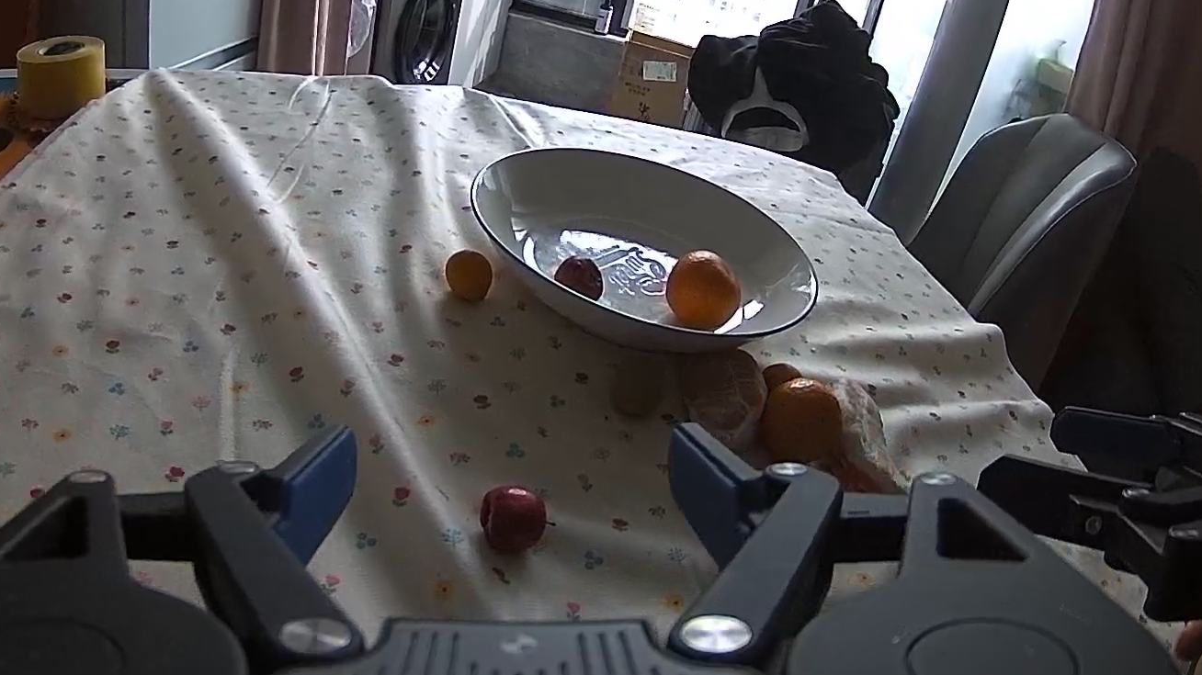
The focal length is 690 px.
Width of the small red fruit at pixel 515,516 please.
about 0.024 m
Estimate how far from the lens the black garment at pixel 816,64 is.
about 1.242 m
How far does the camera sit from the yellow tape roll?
about 0.440 m
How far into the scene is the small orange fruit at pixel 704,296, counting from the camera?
about 0.350 m
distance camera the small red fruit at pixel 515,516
about 0.227 m
